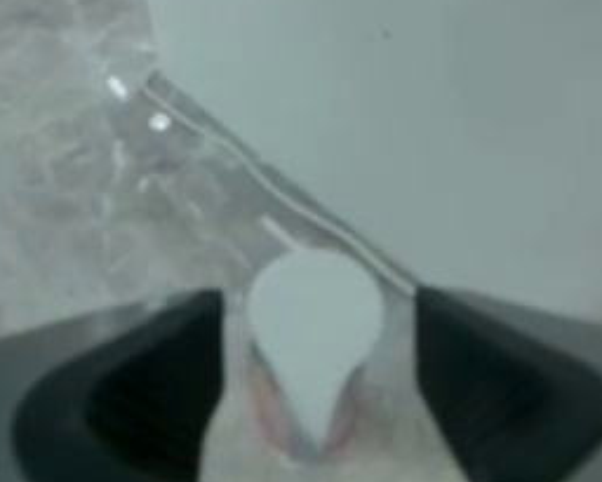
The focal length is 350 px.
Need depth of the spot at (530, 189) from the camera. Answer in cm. approximately 21.8 centimetres
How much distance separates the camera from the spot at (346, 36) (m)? approximately 0.240 metres
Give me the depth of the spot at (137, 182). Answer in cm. approximately 40.8 centimetres
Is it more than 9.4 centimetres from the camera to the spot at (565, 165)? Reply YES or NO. YES
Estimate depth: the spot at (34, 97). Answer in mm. approximately 486 millimetres
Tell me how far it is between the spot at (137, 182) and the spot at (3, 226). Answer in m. approximately 0.168 metres
